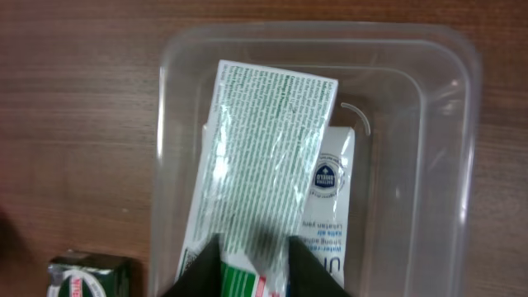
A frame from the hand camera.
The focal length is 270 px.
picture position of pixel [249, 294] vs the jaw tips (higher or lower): lower
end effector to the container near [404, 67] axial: 13.7 centimeters
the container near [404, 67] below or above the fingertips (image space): above
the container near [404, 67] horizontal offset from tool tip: right by 10.7 centimeters
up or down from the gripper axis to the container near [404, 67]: up
